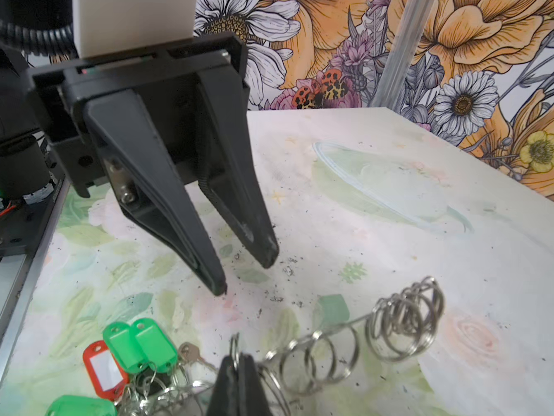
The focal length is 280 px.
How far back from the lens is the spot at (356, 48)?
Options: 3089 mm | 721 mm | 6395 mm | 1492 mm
721 mm
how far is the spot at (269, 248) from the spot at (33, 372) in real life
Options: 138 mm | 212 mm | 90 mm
212 mm
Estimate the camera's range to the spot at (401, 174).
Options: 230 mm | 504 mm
504 mm
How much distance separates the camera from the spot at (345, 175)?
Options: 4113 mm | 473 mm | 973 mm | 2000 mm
473 mm
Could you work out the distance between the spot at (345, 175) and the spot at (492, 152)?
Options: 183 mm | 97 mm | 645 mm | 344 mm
344 mm
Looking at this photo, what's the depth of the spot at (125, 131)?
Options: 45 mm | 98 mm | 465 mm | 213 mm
98 mm
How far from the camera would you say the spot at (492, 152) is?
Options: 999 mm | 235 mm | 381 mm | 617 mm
617 mm
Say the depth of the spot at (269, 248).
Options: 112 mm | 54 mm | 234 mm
112 mm
